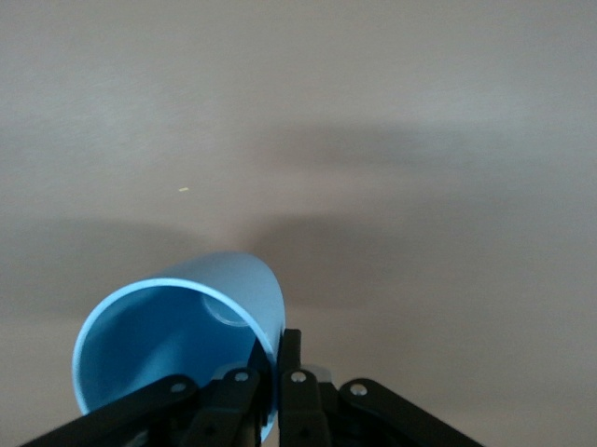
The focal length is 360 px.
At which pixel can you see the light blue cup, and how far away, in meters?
[178, 340], 0.192 meters

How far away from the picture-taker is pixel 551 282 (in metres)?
0.333

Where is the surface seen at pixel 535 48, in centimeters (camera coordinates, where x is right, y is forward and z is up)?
(18.2, 27.8, 13.9)

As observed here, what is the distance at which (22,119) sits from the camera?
244 millimetres

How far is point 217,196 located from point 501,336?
0.291 metres

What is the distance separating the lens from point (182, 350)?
0.622 ft

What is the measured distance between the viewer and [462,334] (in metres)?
0.334

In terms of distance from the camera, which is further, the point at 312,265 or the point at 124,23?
the point at 312,265

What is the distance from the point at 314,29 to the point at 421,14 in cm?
7.9

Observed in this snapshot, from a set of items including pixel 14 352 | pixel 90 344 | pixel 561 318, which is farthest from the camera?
pixel 561 318

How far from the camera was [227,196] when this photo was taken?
10.81 inches

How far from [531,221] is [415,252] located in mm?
108

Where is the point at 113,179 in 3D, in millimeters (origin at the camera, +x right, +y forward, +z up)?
(-136, 261, 35)

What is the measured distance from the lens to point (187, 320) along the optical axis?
20.5cm

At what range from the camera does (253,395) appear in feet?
0.358

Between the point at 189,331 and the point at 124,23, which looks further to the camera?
the point at 124,23

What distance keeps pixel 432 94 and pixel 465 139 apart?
4.6cm

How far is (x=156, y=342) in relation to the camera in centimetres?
17.6
